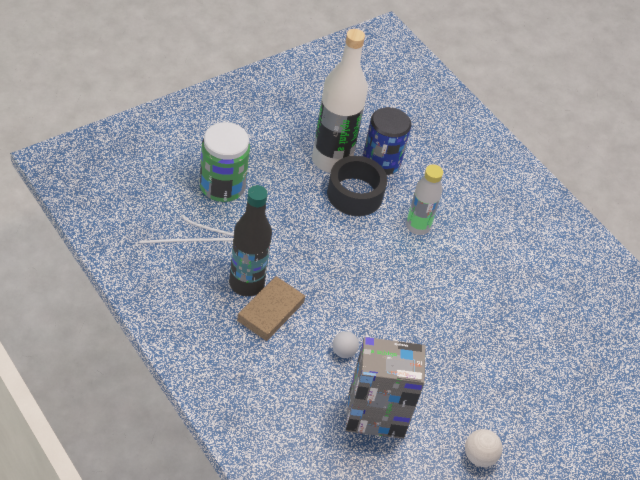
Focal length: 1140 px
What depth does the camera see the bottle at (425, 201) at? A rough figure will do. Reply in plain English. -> The distance from the camera to the bottle at (425, 201) is 2.0 m.
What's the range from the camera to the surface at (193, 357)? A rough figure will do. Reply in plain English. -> Looking through the camera, the surface at (193, 357) is about 1.8 m away.
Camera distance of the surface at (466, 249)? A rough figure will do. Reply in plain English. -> The surface at (466, 249) appears at a camera distance of 2.0 m.
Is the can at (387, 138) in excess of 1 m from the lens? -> Yes.
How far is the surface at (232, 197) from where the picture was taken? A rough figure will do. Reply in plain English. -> The z-distance from the camera to the surface at (232, 197) is 2.0 m.
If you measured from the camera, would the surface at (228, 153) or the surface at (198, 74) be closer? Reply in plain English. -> Between the surface at (198, 74) and the surface at (228, 153), the nearer to the camera turns out to be the surface at (228, 153).
